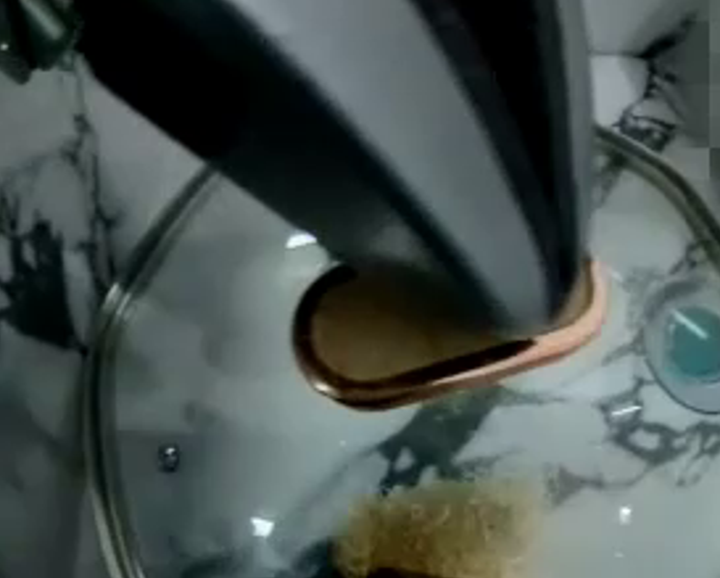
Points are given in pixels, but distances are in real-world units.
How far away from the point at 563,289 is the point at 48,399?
190mm

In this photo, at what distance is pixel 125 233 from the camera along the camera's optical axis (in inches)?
7.53

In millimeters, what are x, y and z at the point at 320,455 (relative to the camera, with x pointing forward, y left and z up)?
(142, 15, -63)

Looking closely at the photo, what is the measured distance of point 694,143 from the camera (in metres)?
0.189

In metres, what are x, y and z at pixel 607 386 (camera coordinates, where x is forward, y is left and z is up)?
(0.139, -0.098, -0.035)

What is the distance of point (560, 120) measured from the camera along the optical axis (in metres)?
0.074

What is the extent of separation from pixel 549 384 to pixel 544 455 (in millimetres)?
28

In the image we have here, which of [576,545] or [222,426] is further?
[222,426]

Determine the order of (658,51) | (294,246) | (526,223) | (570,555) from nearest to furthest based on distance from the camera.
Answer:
(526,223), (570,555), (294,246), (658,51)

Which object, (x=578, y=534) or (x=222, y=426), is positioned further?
(x=222, y=426)

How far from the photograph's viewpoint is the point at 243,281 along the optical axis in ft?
0.595

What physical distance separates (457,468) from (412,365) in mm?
74

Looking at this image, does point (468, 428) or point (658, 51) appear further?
point (658, 51)

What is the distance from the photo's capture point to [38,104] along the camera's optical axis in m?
0.138

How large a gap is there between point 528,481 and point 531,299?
93 millimetres

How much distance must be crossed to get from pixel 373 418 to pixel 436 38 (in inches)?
4.97

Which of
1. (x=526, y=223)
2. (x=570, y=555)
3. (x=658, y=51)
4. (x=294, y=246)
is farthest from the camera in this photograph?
(x=658, y=51)

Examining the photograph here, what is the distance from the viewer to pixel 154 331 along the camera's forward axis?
17.7 cm

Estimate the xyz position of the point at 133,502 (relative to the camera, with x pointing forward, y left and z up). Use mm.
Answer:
(142, 101, -89)

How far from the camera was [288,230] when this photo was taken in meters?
0.190

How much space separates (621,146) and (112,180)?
0.260 m

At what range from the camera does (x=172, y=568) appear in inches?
5.03

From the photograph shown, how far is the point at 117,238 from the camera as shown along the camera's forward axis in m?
0.187
